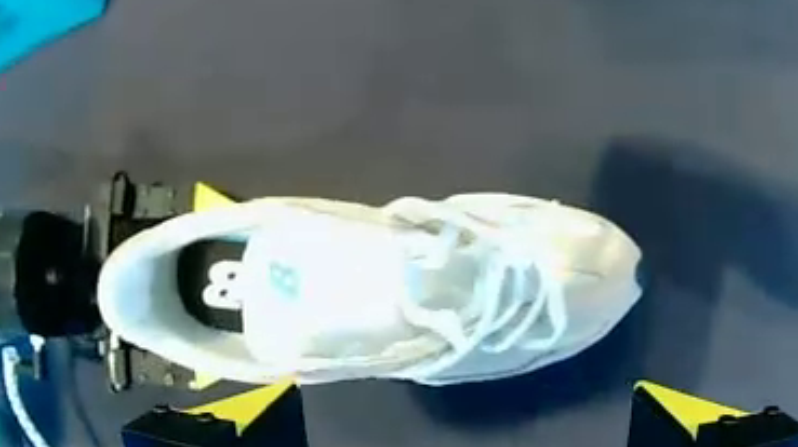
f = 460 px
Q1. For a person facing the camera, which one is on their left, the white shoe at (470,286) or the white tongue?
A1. The white shoe

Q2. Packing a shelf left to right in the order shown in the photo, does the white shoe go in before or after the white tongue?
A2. After

